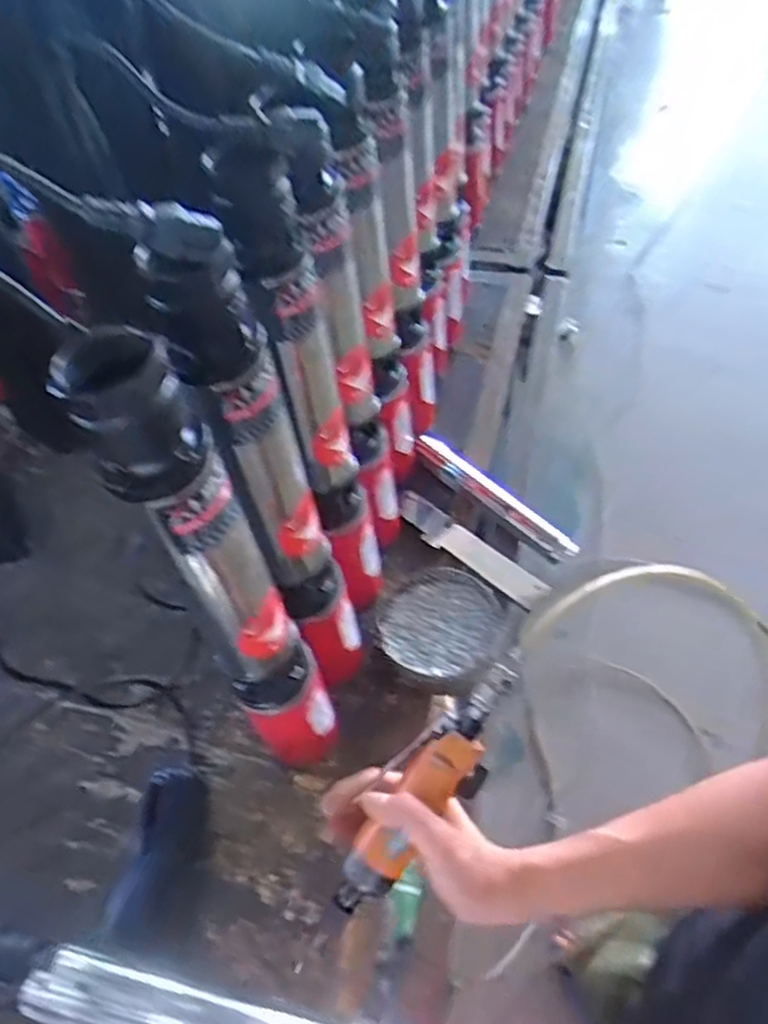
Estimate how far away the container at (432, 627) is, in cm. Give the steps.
Opposite edges: (375, 627), (504, 627)
True size across the line of sight ≈ 14.9 cm
Size in pixels = 504 - 375 = 129 px
Focal length ≈ 680 px
Depth = focal length × true size / size in pixels = 680 × 14.9 / 129 = 78.5 cm
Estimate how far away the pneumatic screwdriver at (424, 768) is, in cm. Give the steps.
Opposite edges: (516, 647), (338, 907)
True size across the line of sight ≈ 22.7 cm
Size in pixels = √((516 - 338)² + (907 - 647)²) = 315 px
Depth = focal length × true size / size in pixels = 680 × 22.7 / 315 = 49.0 cm
